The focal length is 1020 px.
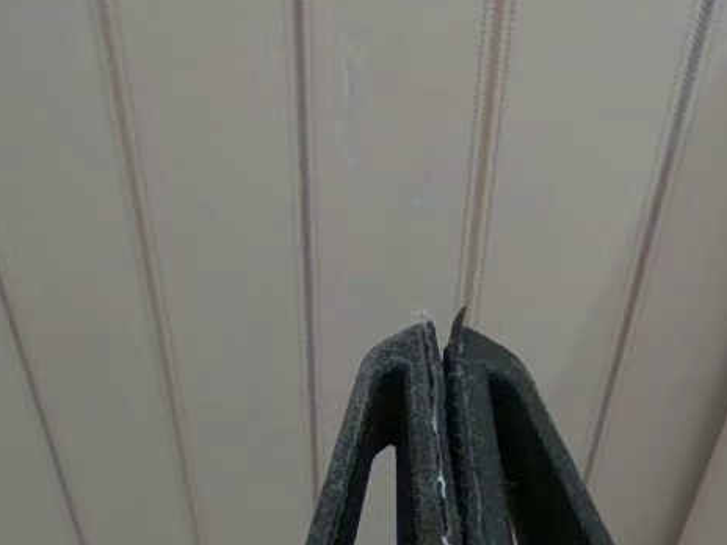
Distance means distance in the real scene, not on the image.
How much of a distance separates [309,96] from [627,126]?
206mm

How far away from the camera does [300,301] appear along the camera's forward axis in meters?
0.791

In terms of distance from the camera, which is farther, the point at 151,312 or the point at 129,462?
the point at 129,462

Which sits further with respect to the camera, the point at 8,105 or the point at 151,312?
the point at 151,312

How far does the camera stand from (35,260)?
0.783m

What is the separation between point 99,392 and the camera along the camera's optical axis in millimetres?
869

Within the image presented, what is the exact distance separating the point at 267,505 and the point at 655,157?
48.6 centimetres

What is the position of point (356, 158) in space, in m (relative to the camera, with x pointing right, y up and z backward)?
(-0.004, 0.075, -0.709)

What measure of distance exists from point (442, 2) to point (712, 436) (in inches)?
17.22

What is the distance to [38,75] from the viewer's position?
2.242 feet

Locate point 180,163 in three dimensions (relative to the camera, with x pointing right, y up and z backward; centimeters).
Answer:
(-12.5, 7.3, -72.0)

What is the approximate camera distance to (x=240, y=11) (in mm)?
648

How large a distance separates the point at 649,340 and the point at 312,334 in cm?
26.2

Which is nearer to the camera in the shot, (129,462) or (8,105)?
(8,105)

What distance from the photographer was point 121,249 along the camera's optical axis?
0.771 m

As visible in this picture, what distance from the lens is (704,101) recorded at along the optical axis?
0.664 meters

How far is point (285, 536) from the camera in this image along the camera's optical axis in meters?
0.983

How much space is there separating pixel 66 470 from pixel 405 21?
540 millimetres

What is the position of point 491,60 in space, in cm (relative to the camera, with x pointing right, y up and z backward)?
(8.0, 12.9, -65.6)

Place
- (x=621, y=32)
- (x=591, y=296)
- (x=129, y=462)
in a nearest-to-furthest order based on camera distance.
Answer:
(x=621, y=32)
(x=591, y=296)
(x=129, y=462)

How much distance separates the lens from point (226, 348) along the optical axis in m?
0.828

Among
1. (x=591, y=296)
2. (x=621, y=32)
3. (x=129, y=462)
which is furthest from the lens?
(x=129, y=462)

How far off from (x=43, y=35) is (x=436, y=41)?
0.248 m
